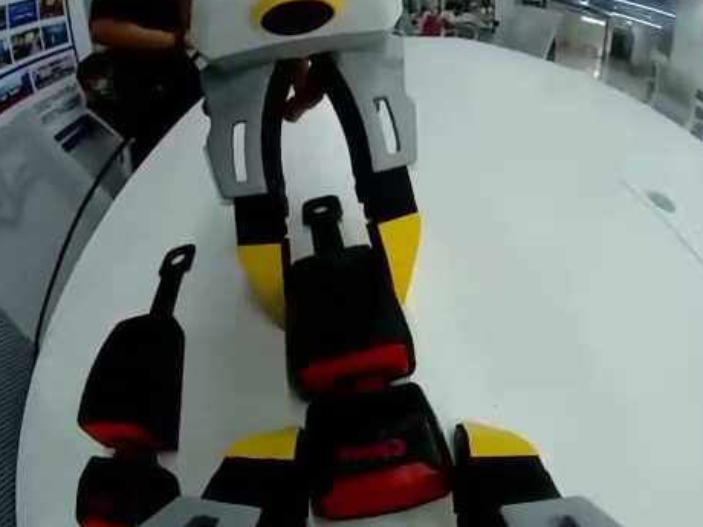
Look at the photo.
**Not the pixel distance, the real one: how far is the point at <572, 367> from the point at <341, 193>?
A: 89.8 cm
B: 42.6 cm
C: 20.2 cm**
C

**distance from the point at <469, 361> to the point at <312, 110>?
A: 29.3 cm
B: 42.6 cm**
B

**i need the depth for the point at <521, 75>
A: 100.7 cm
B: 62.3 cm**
B

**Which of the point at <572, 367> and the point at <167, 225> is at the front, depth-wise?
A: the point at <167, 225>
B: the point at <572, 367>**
B

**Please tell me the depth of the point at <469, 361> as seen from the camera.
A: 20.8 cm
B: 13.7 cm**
B

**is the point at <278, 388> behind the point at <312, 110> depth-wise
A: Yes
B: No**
B

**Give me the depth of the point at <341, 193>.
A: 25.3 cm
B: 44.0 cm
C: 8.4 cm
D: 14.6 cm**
A

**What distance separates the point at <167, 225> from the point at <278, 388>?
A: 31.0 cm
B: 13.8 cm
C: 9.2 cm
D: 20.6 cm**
D

